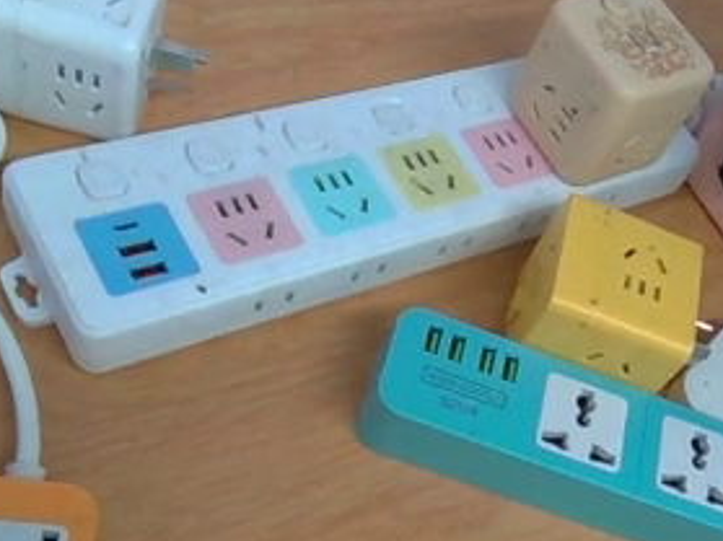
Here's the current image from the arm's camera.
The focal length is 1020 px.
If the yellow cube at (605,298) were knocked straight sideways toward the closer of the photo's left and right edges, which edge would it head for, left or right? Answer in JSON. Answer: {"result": "right"}
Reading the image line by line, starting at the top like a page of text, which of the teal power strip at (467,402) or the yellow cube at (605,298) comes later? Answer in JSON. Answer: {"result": "the teal power strip"}
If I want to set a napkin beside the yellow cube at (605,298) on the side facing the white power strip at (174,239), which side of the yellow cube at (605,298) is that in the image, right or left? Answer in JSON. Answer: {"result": "left"}
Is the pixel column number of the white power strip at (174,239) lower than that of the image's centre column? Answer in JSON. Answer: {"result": "yes"}
